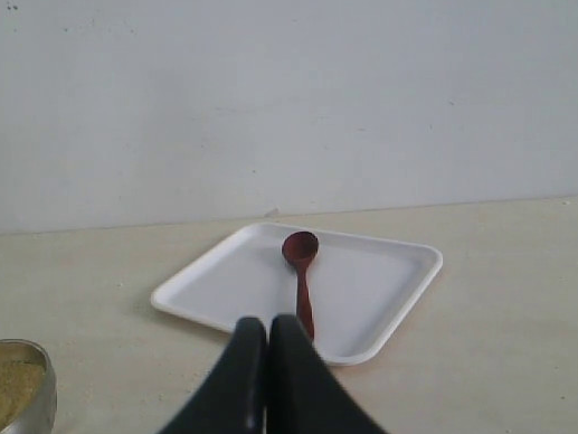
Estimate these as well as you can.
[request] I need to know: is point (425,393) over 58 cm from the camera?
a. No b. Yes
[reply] a
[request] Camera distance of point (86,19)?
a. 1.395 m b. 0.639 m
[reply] b
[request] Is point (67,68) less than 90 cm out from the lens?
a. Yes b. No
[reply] a
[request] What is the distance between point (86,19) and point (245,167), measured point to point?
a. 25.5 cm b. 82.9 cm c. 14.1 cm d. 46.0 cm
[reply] a
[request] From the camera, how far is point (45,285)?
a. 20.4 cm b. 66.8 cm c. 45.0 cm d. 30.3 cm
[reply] b
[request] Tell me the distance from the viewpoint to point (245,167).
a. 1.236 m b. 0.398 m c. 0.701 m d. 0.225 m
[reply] c
